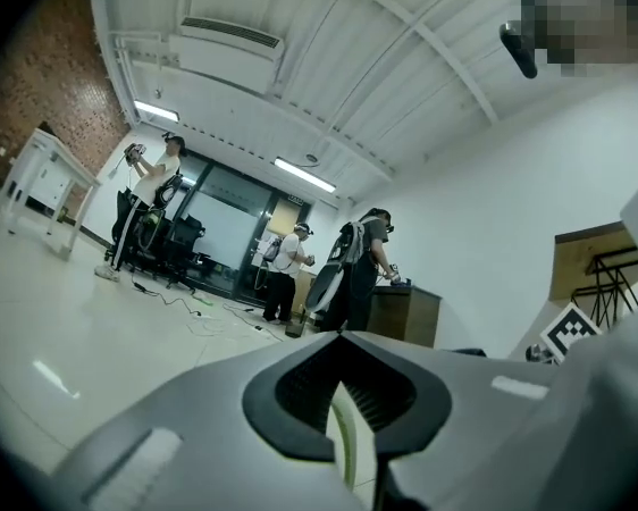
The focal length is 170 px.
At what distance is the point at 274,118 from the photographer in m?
2.347

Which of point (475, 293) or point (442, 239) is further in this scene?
point (442, 239)

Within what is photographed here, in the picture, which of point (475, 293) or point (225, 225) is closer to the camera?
point (475, 293)

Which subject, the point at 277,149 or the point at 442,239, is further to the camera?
the point at 277,149

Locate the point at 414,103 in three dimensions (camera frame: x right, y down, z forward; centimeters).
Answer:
(116.7, -191.9, 151.8)

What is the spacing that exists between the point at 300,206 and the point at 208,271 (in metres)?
2.421

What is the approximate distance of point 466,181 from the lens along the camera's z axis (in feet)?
4.602

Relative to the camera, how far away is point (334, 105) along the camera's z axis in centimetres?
190.3

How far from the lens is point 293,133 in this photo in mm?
2562

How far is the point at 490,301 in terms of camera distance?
92.5 centimetres

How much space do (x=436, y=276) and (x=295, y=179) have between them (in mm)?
3300

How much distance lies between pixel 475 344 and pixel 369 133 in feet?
9.459

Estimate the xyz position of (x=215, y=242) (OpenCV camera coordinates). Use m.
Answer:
(-2.054, -0.248, 3.149)

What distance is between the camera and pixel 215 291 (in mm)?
2962

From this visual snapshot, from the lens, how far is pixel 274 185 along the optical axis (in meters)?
3.770

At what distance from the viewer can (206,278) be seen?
3.009m

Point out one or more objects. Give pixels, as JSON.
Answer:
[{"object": "handle", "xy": [351, 445]}]

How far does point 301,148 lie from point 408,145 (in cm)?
184.6
